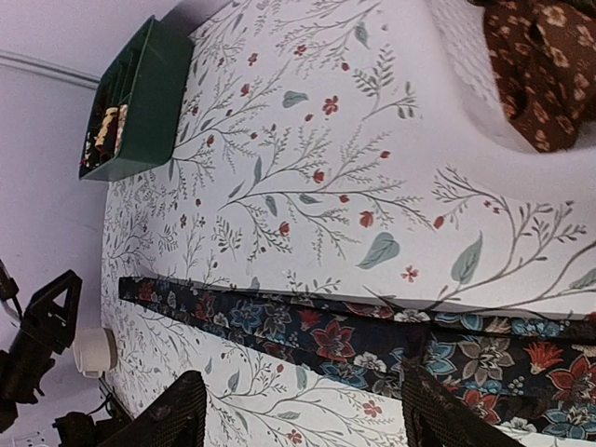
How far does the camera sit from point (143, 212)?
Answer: 47.2 centimeters.
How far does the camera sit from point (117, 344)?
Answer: 53.2 centimeters.
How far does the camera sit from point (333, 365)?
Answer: 21.2 centimeters.
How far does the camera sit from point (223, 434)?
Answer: 29.8 centimeters.
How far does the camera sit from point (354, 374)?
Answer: 20.0 centimeters.
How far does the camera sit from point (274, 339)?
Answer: 24.5 centimeters.
